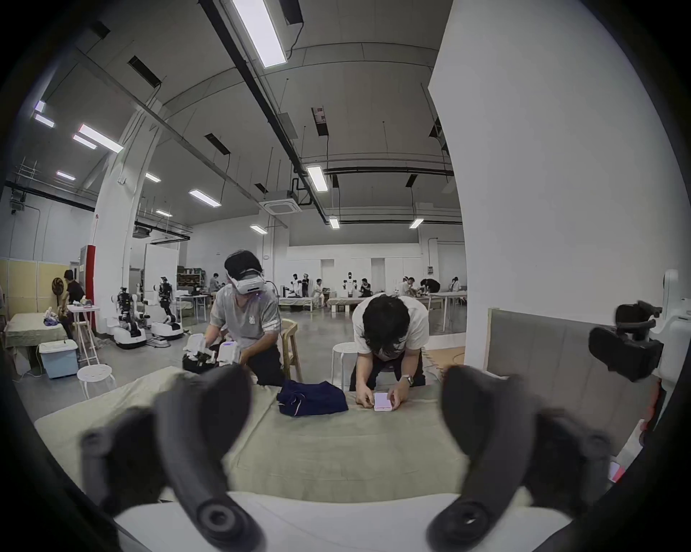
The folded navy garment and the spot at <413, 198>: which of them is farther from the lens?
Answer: the spot at <413, 198>
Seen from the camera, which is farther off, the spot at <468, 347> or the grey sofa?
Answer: I can't see the grey sofa here.
